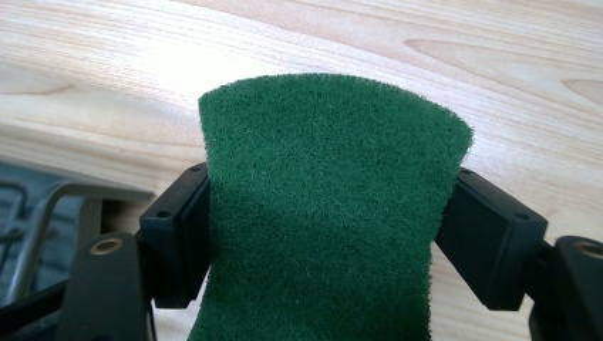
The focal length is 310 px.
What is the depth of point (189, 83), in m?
0.151
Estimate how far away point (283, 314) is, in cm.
7.6
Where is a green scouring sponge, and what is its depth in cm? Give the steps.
Location: (336, 152)
Endpoints: (212, 204), (441, 214)
Apparent size = sqrt((441 - 212)**2 + (214 - 204)**2) = 229 px
True size ~ 5.8 cm
Distance = focal length * true size / apparent size = 310 * 5.8 / 229 = 7.9 cm
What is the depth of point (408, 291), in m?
0.075
